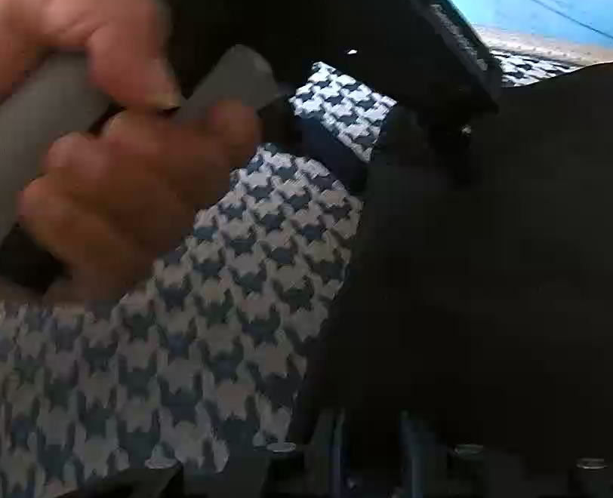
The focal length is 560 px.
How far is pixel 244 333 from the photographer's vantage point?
216mm

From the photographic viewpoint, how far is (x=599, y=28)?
1.352ft

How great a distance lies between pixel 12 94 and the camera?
12.5cm

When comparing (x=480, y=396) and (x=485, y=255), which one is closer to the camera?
(x=480, y=396)

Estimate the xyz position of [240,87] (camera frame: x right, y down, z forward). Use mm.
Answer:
(-20, -48, 164)

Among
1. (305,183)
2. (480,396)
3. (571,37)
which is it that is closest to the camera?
(480,396)

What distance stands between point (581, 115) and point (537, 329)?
0.130 m

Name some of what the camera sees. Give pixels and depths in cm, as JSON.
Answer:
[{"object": "black cloth", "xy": [589, 251], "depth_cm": 18.3}]

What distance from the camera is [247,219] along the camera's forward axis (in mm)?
287

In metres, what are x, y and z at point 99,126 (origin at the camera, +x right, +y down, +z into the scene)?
(-0.052, -0.031, 0.133)

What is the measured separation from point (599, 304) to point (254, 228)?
0.168 meters

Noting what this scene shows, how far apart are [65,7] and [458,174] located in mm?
180

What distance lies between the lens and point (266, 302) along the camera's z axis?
0.230m

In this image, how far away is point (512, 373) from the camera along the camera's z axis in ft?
0.520

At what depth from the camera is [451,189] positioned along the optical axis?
24.0 cm

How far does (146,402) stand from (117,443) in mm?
19

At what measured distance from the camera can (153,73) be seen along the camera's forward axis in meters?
0.130

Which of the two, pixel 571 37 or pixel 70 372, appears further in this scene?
pixel 571 37
